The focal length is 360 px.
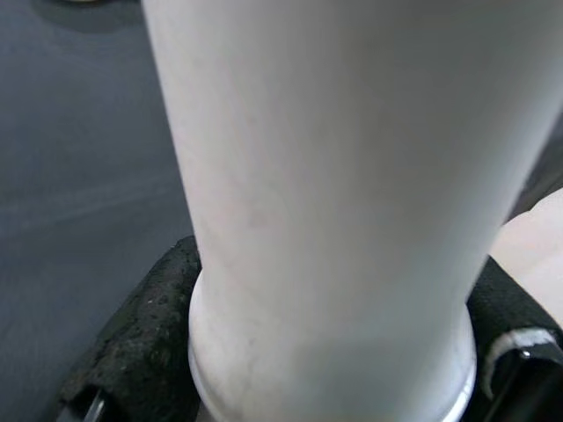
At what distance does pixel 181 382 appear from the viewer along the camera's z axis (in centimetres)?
6.2

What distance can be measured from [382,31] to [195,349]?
56 millimetres

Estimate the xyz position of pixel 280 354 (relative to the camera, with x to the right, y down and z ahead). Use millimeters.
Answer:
(-1, 22, 55)

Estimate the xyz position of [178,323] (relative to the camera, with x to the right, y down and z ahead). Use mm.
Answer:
(-18, 19, 62)

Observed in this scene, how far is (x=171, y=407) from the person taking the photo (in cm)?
6.0

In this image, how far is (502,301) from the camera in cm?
6.3

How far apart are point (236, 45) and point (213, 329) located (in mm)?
43

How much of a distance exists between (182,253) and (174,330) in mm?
21

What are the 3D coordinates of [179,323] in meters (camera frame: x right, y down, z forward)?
(-0.018, 0.020, 0.062)

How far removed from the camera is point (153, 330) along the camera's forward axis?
5.9 cm

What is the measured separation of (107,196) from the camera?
0.180 metres

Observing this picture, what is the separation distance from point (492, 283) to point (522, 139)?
3.0 cm

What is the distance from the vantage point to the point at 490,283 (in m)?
0.066

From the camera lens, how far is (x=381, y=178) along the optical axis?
1.87 inches

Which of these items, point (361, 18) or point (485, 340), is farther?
point (485, 340)

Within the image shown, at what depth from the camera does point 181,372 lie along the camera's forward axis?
0.062 meters

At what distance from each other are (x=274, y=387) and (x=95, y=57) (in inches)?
8.23

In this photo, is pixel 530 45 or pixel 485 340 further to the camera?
pixel 485 340

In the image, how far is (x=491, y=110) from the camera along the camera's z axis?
0.044m
